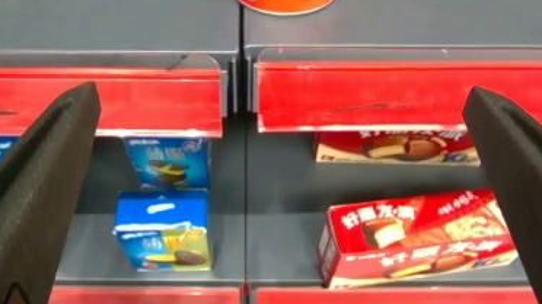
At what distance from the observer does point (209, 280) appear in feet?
1.743

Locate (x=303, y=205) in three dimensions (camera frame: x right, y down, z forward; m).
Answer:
(0.039, 0.064, 0.583)

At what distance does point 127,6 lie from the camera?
0.263 meters

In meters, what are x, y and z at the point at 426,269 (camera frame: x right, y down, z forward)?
(0.163, 0.124, 0.520)

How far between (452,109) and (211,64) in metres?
0.129

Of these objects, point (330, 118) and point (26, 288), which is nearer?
point (26, 288)

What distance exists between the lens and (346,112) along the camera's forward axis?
0.832ft

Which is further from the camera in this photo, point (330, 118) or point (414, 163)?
point (414, 163)

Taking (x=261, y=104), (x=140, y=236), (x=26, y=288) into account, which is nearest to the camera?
(x=26, y=288)

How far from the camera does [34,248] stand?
0.281ft

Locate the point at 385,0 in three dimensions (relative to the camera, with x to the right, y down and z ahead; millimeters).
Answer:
(64, -85, 262)

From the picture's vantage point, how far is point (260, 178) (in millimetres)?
599

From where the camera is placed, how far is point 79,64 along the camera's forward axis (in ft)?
0.809

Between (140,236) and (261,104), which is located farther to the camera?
(140,236)

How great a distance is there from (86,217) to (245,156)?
8.09 inches

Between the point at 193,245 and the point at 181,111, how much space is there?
0.257m

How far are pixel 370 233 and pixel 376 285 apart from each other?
0.099m

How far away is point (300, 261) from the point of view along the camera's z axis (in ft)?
1.806

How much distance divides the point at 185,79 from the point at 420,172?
43.7cm

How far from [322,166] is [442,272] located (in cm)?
18.0

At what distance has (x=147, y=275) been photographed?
529 mm

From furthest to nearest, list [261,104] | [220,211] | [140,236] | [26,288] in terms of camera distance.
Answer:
1. [220,211]
2. [140,236]
3. [261,104]
4. [26,288]

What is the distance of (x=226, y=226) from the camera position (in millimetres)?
566
